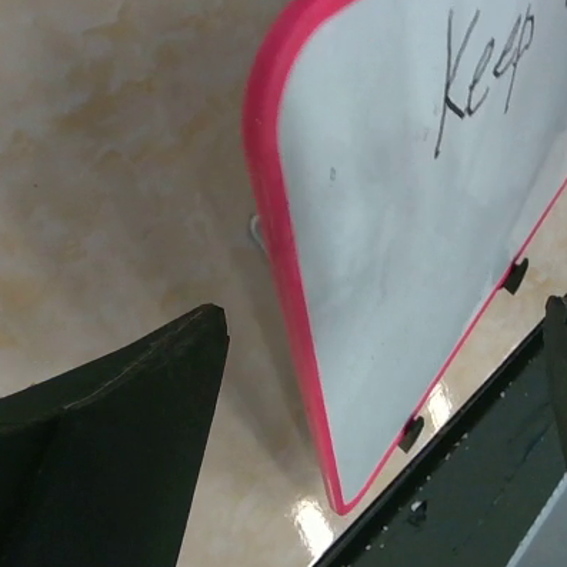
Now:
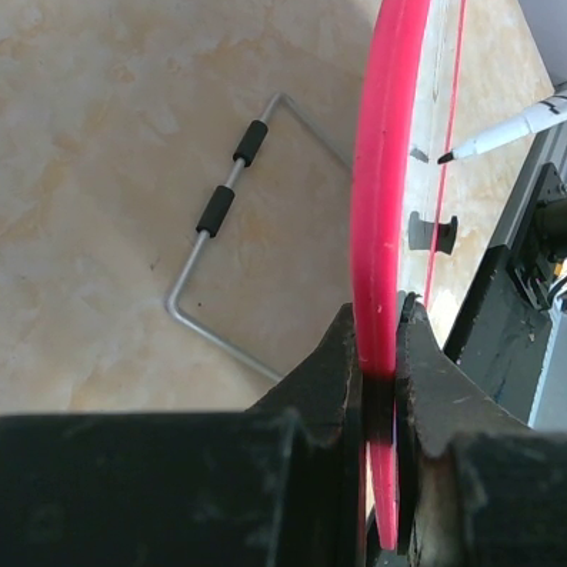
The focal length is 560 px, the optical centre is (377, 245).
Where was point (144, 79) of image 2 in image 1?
hidden
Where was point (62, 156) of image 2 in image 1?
[207, 111]
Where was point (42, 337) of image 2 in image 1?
[155, 242]
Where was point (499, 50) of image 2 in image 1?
out of view
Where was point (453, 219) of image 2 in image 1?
[525, 260]
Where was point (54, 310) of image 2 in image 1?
[170, 225]
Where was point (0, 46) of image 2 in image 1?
[188, 20]
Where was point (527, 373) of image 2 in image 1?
out of view
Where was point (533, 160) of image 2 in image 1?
out of view
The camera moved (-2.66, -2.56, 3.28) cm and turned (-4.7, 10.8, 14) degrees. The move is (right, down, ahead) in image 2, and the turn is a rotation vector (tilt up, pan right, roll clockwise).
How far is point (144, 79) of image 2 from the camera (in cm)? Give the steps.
Match in image 1: hidden, so can't triangulate
Depth by eye ≈ 26.2 cm
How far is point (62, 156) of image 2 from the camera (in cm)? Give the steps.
Match in image 1: (207, 111)
Lens distortion: small
With the camera's turn undone = (207, 111) rotated by (4.7, -10.8, -14) degrees = (41, 112)
Shift in y = 112 − 156 = -44 px
Pixels from centre = 112 − 245 = -133 px
Depth = (focal length × move down − pixels from centre × move ahead) ÷ shift = (560 × (-2.56) − (-133) × 3.28) ÷ (-44) = (-1433.6 − (-436.24)) ÷ (-44) = -997.36 ÷ (-44) = 22.7 cm
